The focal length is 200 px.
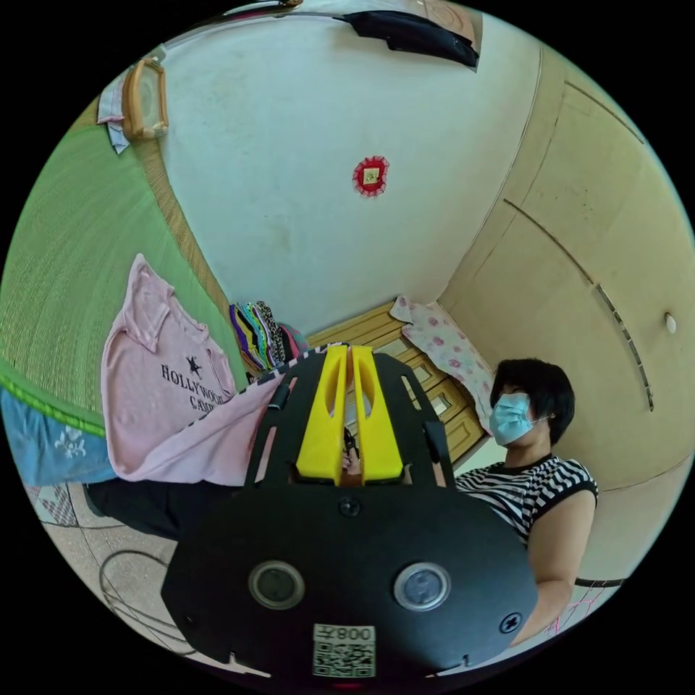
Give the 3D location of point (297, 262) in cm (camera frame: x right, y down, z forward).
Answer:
(-40.9, -69.5, 141.4)

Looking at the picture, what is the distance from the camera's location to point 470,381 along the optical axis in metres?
2.037

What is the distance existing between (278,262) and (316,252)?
29.6cm

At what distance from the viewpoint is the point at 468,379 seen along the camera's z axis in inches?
80.40

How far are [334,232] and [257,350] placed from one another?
39.18 inches

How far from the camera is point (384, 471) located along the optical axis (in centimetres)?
6.2

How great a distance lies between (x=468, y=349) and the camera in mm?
2293

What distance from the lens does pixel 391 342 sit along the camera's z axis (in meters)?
2.296

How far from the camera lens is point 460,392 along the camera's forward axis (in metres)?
2.099

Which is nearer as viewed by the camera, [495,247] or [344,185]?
[344,185]

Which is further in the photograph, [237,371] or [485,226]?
[485,226]

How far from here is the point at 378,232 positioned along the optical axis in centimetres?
153.3

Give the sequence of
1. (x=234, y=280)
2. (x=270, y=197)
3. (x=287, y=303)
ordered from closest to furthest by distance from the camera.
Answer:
(x=270, y=197), (x=234, y=280), (x=287, y=303)

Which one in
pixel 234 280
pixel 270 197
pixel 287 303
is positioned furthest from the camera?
pixel 287 303

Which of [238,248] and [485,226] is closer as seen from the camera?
[238,248]

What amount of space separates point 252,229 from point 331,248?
63.6cm

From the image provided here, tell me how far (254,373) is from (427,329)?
76.60 inches

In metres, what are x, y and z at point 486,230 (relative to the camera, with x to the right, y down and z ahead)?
(1.795, -1.656, 2.063)

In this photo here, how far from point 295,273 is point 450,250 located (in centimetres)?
199.3

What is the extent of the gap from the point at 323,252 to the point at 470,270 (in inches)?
87.11

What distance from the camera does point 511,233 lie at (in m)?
1.787

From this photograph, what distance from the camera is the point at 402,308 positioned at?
245.0 cm

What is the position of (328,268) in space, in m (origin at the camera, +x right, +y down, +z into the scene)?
(-0.203, -0.726, 1.630)
